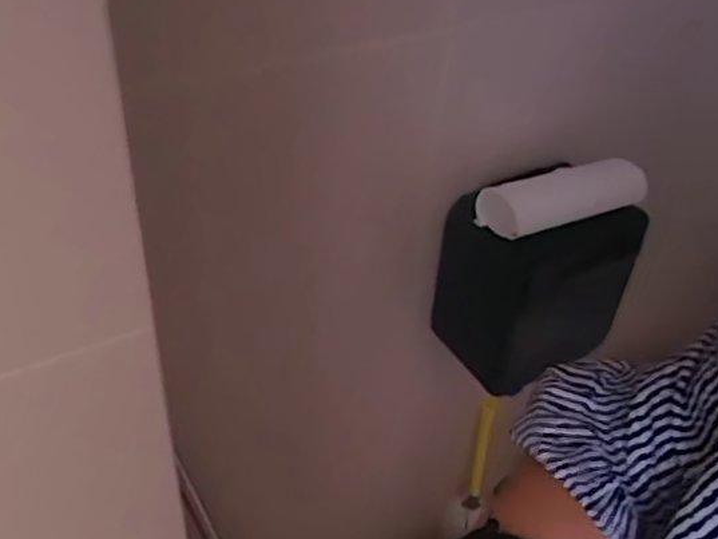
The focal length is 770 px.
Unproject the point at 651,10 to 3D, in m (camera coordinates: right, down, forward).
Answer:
(0.335, -0.296, 0.884)

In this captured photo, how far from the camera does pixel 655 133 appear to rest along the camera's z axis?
1.109 meters

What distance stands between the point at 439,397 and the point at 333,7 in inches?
34.26

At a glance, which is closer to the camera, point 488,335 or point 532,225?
point 532,225

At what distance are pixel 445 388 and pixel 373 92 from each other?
27.08 inches

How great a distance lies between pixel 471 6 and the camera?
0.731m

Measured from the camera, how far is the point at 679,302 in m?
1.604

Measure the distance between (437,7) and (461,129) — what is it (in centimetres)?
26.7

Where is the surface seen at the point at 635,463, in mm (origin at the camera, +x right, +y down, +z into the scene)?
(141, 99, 392)

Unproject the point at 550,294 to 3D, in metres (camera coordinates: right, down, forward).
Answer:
(0.224, 0.030, 0.898)

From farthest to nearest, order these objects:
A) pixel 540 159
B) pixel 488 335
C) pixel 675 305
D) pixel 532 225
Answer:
pixel 675 305 > pixel 540 159 > pixel 488 335 > pixel 532 225

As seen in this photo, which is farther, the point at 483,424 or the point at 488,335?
the point at 483,424

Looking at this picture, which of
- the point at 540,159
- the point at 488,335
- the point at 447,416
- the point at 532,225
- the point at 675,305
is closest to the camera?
the point at 532,225

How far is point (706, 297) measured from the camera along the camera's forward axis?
1621 mm

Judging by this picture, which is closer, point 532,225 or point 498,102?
point 532,225

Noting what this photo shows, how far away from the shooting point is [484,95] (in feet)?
3.002

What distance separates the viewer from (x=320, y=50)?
744 mm

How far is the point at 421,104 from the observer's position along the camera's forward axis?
894mm

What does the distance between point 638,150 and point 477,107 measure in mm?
327

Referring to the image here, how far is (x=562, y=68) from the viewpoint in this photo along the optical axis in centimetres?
91.2

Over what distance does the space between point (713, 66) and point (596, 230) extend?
334 millimetres

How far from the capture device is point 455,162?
3.396 feet

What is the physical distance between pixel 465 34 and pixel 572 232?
25.4 centimetres
